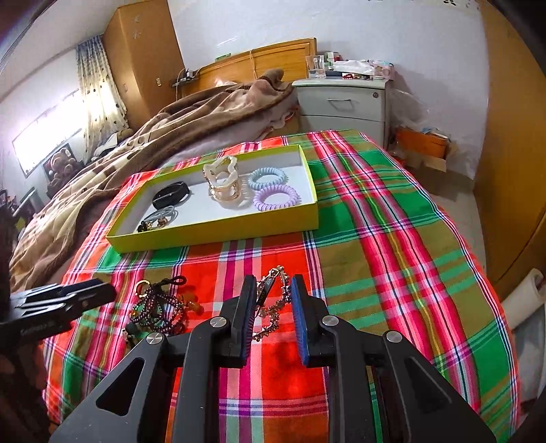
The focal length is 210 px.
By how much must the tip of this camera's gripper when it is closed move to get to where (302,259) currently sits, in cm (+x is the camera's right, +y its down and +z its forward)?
(2.7, -0.9, 5.8)

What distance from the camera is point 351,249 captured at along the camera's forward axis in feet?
0.599

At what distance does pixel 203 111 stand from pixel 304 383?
1230 mm

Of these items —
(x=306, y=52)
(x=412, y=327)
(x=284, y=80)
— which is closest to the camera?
(x=412, y=327)

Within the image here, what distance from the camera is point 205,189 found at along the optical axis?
31.2 centimetres

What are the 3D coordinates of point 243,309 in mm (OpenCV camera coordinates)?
(-12, 35, 86)

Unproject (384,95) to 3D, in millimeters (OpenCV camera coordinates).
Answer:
(438, -519, 605)

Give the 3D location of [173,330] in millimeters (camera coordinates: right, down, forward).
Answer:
(-85, 88, 153)

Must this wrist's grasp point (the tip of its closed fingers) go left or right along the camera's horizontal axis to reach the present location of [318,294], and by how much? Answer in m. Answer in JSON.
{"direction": "right", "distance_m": 0.037}

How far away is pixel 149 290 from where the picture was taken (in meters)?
0.182

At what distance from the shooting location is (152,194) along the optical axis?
1.110ft

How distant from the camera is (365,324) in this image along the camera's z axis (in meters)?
0.133

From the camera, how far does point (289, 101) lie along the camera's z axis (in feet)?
2.739

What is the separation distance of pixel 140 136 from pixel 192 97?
20.16 inches

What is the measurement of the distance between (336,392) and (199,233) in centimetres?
19.6

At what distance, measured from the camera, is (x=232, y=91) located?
104.2 cm

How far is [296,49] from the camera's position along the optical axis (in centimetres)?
92.3

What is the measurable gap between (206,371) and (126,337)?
15.6cm

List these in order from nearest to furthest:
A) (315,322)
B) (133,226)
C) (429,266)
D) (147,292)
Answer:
(315,322)
(429,266)
(147,292)
(133,226)

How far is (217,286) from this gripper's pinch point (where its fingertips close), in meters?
0.074

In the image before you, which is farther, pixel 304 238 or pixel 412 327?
pixel 304 238

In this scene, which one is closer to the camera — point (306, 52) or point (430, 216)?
point (430, 216)

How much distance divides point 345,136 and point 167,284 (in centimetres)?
39.3

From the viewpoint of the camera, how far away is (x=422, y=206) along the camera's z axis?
19.9 centimetres

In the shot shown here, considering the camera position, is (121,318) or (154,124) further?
(154,124)

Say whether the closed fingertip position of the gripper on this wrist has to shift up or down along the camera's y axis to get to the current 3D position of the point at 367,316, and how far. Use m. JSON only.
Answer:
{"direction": "down", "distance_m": 0.030}

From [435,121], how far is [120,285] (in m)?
1.356
